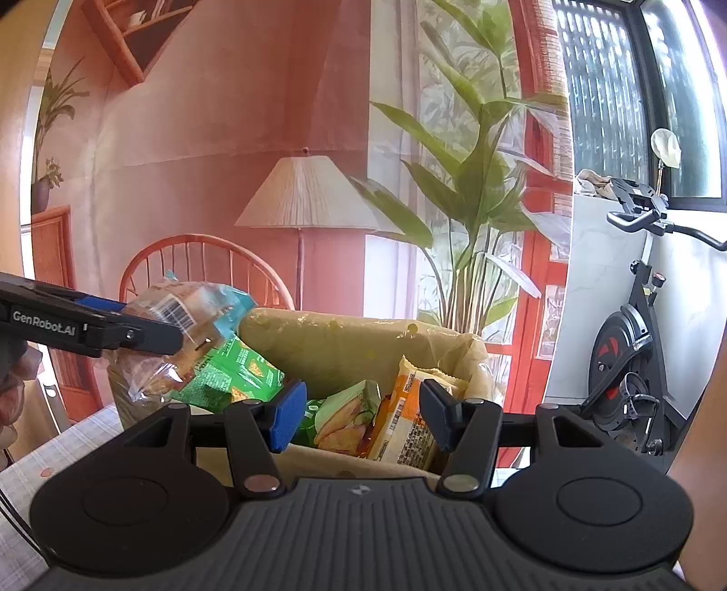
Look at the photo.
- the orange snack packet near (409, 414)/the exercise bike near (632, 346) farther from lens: the exercise bike
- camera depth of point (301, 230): 0.547m
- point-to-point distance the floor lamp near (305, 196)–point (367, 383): 0.360m
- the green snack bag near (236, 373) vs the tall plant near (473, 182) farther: the tall plant
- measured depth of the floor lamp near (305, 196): 0.532m
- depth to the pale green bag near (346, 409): 0.279m
